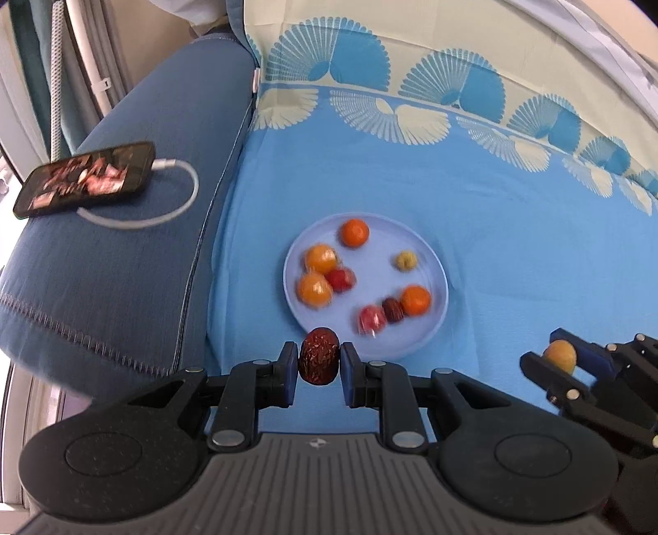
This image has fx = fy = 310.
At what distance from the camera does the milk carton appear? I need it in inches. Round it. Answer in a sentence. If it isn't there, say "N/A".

N/A

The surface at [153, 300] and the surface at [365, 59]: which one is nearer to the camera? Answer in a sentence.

From the camera's viewpoint, the closer of the surface at [153, 300] and the surface at [365, 59] is the surface at [153, 300].

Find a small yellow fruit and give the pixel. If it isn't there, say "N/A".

[406, 261]

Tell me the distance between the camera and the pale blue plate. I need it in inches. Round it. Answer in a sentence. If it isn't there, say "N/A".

Looking through the camera, the pale blue plate is about 15 in away.

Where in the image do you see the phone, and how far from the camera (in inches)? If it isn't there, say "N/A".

[84, 179], 8 in

